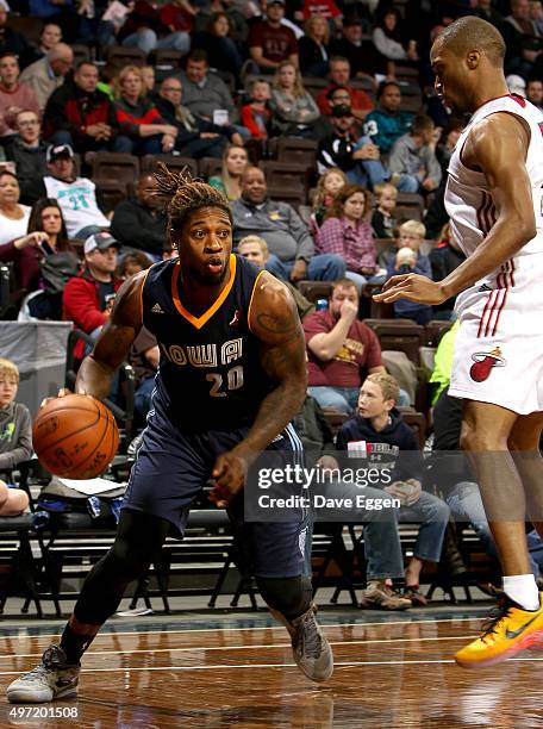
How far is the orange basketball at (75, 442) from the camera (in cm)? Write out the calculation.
Edges: (32, 436), (119, 436)
True span ≈ 28.8 cm
Span in the image = 119 − 32 = 87 px
Focal length ≈ 1300 px
Distance from the camera = focal length × true span / span in the image = 1300 × 28.8 / 87 = 430.3 cm
